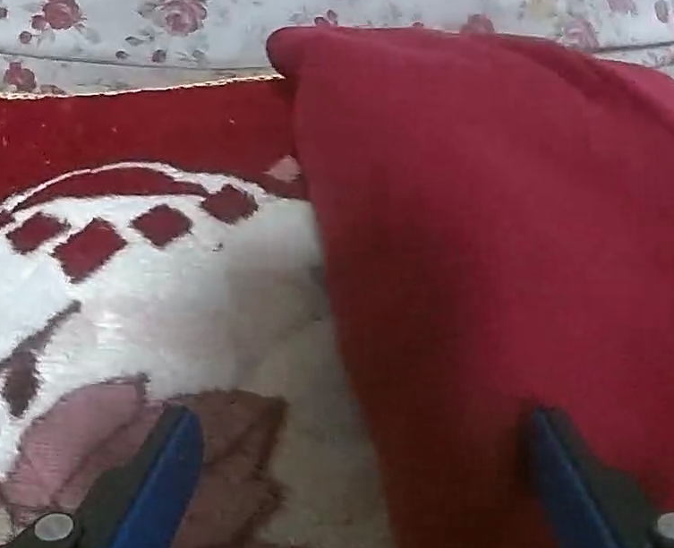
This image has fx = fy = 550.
1. How much farther away does point (407, 39) sit than point (371, 237)? Use cm. A rough figure will do.
About 7 cm.
2. Which is the closer of the two, point (642, 404) or point (379, 197)?
Point (642, 404) is in front.
3. Tell me the distance from the viewpoint to point (209, 239). Use cm. A rough figure will do.
Roughly 22 cm from the viewpoint.
4. Point (422, 192) is how far from point (616, 235)? Use cm. A rough figure will do.
Around 6 cm.
5. Point (616, 235) is how far from the camera? Use cm. A rough figure will do.
15 cm, roughly.
6. Could you check if point (422, 192) is closer to the camera than 9 cm? Return a boolean.
false
